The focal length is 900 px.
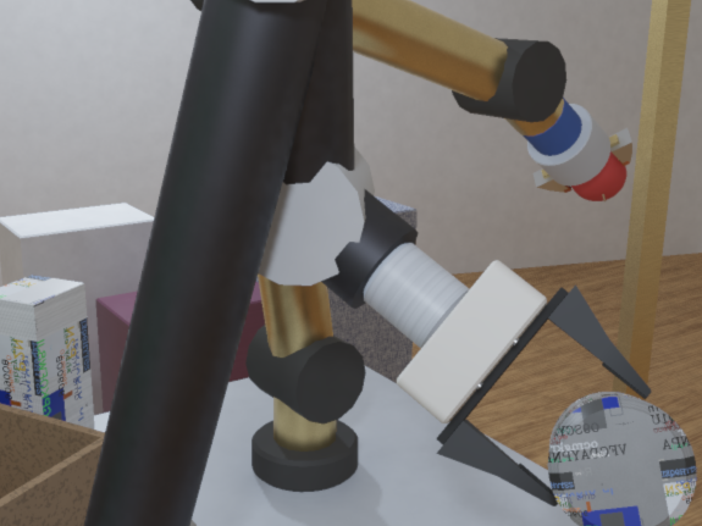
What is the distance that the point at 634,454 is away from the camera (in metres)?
0.481

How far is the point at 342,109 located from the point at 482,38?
1.464 feet

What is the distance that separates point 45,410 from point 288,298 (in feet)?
0.853

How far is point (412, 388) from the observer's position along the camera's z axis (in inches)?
21.34

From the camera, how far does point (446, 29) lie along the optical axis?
888 mm

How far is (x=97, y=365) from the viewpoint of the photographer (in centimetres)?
228.6

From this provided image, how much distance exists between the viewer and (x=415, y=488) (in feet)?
3.023

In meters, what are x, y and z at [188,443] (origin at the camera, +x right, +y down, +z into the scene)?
(-0.097, 0.108, 0.539)

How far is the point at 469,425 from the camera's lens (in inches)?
21.72

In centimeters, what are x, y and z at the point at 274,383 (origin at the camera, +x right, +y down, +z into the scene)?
(-7.7, 12.1, 90.2)

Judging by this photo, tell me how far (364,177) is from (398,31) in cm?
31.0

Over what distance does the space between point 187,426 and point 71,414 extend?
0.427 meters

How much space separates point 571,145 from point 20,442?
673 mm

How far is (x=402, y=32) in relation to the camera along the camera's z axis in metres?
0.856

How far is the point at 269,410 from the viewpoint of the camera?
1.090m

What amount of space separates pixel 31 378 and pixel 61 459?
0.360 ft

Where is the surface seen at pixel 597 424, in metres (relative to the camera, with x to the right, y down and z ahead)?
(0.133, 0.087, 0.487)

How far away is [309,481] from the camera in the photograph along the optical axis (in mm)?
905
